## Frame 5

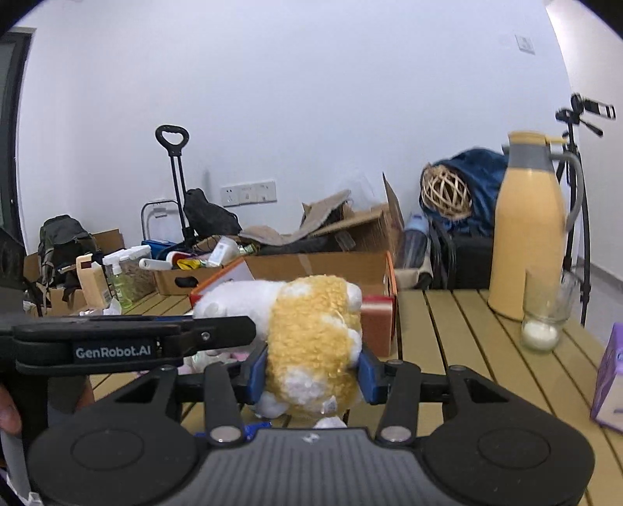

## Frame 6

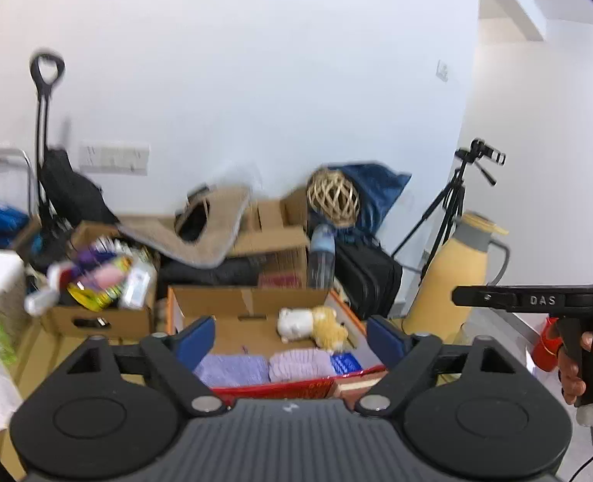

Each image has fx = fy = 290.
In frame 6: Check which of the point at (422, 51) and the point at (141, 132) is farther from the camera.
point at (422, 51)

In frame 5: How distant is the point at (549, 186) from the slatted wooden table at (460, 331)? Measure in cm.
27.9

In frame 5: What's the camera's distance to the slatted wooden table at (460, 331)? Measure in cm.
40.4

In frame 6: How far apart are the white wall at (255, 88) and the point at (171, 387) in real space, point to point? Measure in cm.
100.4

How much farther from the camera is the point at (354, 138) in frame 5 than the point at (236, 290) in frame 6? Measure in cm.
49.0

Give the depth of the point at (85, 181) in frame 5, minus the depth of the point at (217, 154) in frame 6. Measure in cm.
40.0

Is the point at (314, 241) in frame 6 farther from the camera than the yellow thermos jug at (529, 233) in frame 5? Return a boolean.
true

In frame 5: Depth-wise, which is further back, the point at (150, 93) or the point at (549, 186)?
point at (150, 93)

